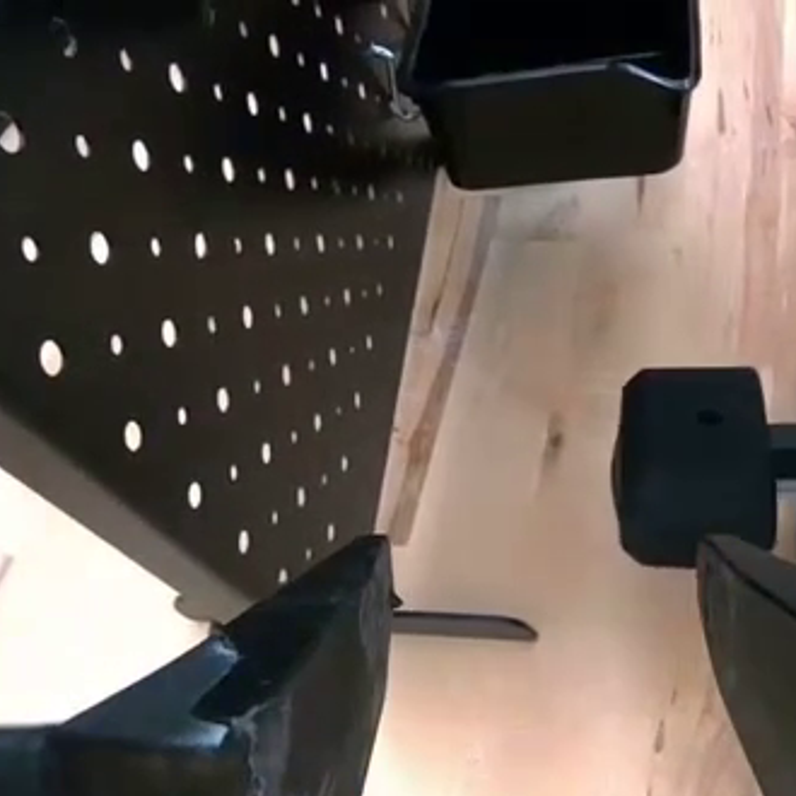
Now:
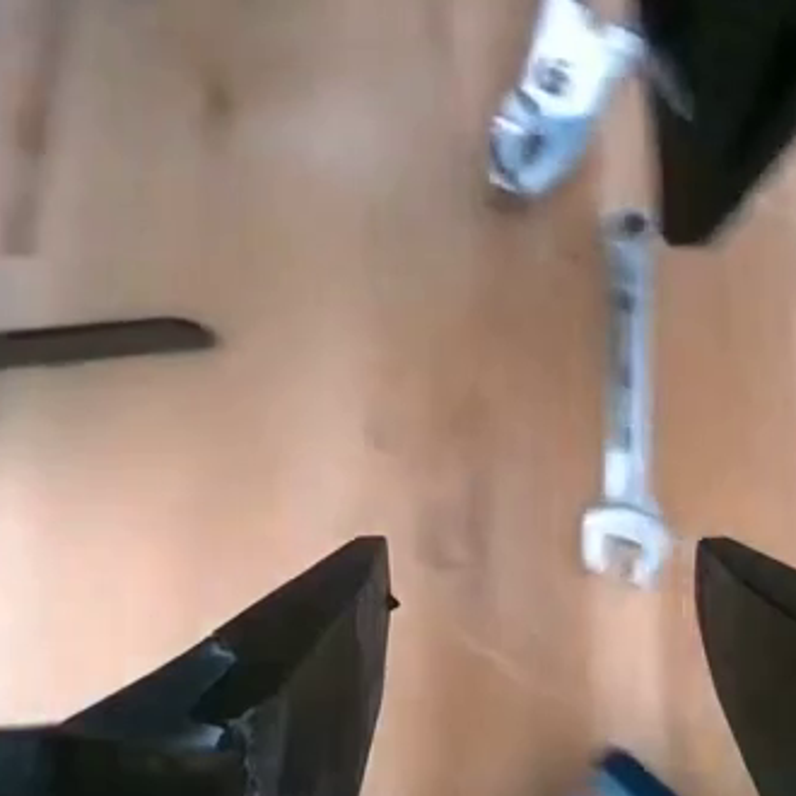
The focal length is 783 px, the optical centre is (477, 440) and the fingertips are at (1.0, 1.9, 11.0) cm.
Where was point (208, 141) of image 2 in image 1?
[546, 470]
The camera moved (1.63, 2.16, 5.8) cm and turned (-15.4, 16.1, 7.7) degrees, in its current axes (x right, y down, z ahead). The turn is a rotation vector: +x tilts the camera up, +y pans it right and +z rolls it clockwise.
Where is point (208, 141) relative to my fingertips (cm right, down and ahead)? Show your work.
In image 1: (546, 470)
Lens distortion: small
With the camera's turn undone = (546, 470) rotated by (15.4, -16.1, -7.7) degrees = (311, 260)
Disparity in y = 260 - 141 = 119 px
Pixels from centre = 260 - 440 = -180 px
Depth = (focal length * move down - pixels from centre * move ahead) / disparity = (783 * 2.16 - (-180) * 5.8) / 119 = (1691.28 - (-1044)) / 119 = 2735.28 / 119 = 23.0 cm
Right of the camera = (x - centre x) * depth / focal length = (208 - 477) * 23.0 / 783 = -7.9 cm
Down from the camera = (y - centre y) * depth / focal length = (141 - 440) * 23.0 / 783 = -8.8 cm
From the fingertips = (right, down, depth) - fingertips = (-7.9, -8.8, 23.0) - (1.0, 1.9, 11.0) = (-8.9, -10.7, 12.0) cm
Would the fingertips close on that exact spot? no
